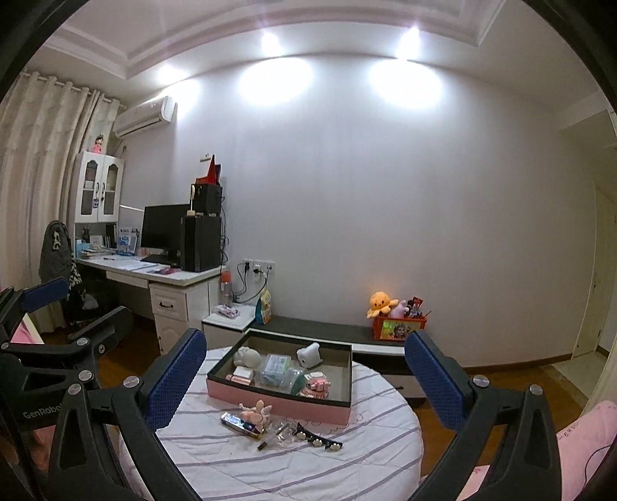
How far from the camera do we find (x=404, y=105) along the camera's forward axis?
53.60 inches

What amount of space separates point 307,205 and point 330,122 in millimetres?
648

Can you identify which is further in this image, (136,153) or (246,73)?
(136,153)

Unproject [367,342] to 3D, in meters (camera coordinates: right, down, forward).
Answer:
(0.387, 0.475, 1.343)

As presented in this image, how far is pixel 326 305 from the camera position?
64.23 inches

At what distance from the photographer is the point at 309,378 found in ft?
1.428

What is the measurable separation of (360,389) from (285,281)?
1234mm

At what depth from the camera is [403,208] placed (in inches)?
57.52

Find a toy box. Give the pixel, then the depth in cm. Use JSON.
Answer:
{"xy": [398, 328], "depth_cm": 135.0}

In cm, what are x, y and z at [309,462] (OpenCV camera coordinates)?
(0.9, 30.1, 26.7)

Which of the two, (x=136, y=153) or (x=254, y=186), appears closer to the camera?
(x=254, y=186)

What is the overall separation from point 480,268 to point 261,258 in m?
1.625

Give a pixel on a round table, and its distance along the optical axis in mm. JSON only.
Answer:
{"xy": [366, 443], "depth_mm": 305}

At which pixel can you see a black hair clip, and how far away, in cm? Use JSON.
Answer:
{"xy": [318, 437], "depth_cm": 31.4}

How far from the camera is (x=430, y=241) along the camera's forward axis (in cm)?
144.9

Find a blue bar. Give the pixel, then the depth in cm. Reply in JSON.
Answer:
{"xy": [240, 423], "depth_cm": 33.0}

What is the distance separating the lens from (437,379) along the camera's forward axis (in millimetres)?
74

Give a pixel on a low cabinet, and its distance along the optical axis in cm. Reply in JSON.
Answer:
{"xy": [327, 328], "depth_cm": 154.5}

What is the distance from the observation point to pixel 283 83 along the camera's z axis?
1.495 m

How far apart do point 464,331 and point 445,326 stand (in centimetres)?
19.6

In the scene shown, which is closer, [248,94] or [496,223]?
[496,223]

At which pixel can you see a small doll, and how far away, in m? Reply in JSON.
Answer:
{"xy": [256, 410], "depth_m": 0.317}

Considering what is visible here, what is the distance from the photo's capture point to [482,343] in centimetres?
143.8
